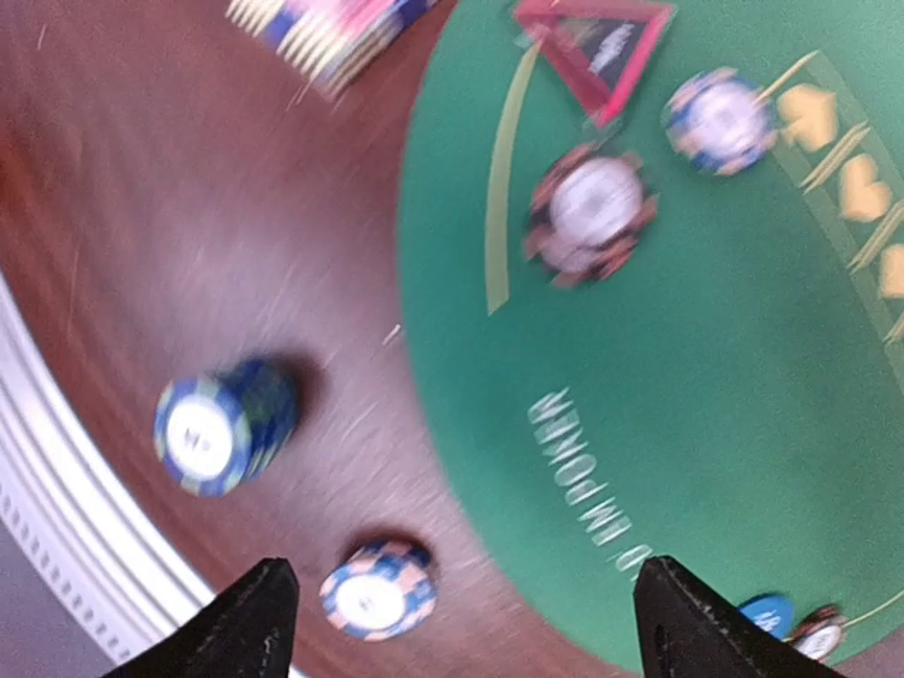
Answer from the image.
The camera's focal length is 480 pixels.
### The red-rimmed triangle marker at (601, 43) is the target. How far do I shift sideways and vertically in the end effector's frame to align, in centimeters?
5.2 centimeters to the right / 12.7 centimeters up.

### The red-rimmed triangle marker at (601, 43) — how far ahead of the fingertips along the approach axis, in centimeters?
12.3 centimeters.

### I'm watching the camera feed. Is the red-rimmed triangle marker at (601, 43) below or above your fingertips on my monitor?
Above.

